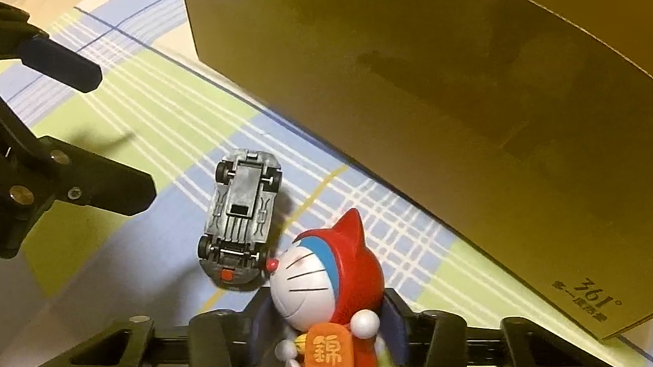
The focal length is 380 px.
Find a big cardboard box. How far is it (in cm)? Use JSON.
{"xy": [435, 30], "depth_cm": 11.8}
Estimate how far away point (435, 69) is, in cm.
13.1
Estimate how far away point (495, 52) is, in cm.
10.8
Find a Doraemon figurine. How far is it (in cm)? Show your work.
Pixel: (328, 277)
Endpoints: (276, 308), (382, 299)
Apparent span = √((382 − 276)² + (308 − 299)²) = 106 px
Real span ≈ 3.7 cm
Distance from the camera = focal length × real span ÷ apparent span = 380 × 3.7 ÷ 106 = 13.3 cm
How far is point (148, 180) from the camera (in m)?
0.13
